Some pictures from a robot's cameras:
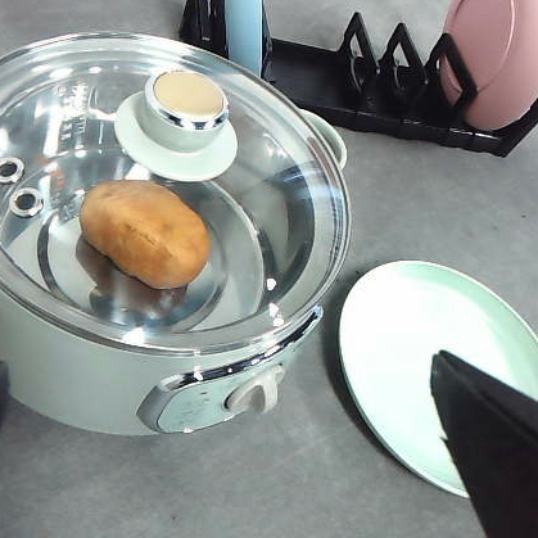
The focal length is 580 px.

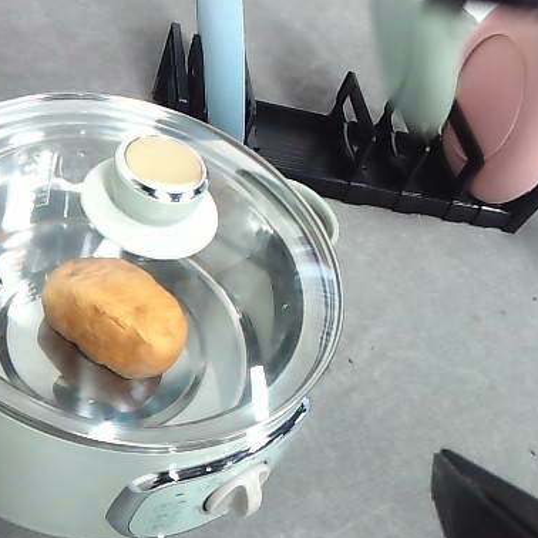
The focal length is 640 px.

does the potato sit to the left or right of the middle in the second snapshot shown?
left
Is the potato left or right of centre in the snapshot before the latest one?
left
